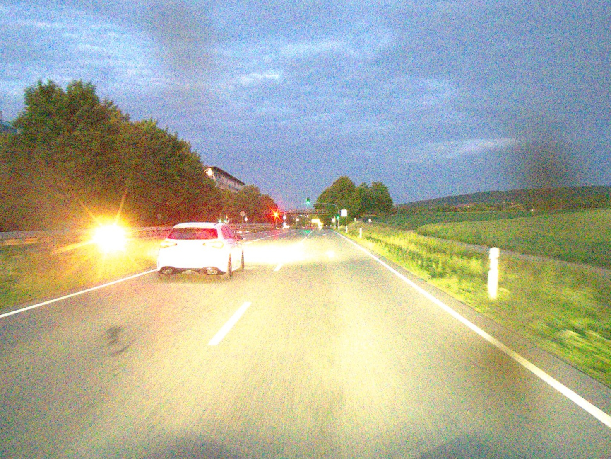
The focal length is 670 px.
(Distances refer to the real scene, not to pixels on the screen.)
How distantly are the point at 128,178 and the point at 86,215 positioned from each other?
746 centimetres

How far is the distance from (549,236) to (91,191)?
37186 millimetres

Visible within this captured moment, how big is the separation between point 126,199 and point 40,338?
64684 mm

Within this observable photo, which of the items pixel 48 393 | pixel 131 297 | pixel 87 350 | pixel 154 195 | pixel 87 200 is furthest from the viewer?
pixel 154 195

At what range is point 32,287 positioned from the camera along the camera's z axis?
1334 centimetres

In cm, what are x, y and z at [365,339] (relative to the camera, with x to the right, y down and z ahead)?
(76, 134, 850)

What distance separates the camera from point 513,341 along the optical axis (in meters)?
8.55

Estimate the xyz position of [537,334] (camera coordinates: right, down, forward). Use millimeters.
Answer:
(3240, 1392, 9236)

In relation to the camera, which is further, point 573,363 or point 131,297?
point 131,297

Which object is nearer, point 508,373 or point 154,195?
point 508,373

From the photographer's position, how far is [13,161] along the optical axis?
180 ft

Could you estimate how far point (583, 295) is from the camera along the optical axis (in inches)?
529

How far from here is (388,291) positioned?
47.1ft

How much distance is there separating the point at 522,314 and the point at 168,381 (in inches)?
266

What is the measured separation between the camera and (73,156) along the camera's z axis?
5276cm

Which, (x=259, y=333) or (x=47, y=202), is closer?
(x=259, y=333)

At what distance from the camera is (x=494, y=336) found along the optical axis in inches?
349

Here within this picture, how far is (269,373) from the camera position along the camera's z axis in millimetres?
6759

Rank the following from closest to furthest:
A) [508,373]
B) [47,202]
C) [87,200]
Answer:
[508,373]
[47,202]
[87,200]

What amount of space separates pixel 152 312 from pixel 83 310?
1.24 metres

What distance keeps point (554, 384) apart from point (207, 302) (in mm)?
7230

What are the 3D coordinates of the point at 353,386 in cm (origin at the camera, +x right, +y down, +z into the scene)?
(45, 139, 623)

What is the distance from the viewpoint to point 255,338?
8.63 m
